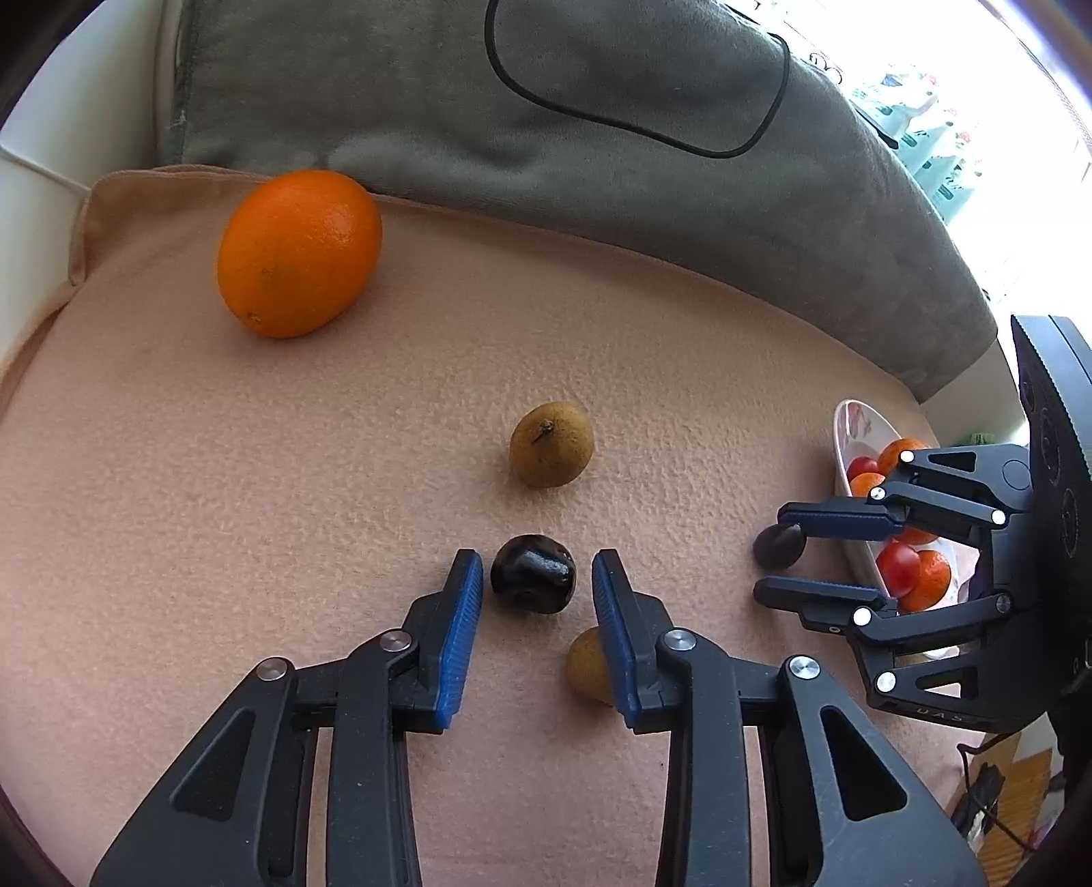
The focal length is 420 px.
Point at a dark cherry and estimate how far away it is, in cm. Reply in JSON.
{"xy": [533, 573], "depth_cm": 11.1}
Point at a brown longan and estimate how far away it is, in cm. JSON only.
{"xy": [551, 444], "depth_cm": 12.9}
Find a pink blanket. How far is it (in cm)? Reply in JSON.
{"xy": [204, 512], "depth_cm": 9.7}
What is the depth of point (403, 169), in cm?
17.9
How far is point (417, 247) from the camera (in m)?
0.189
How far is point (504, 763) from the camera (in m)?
0.092
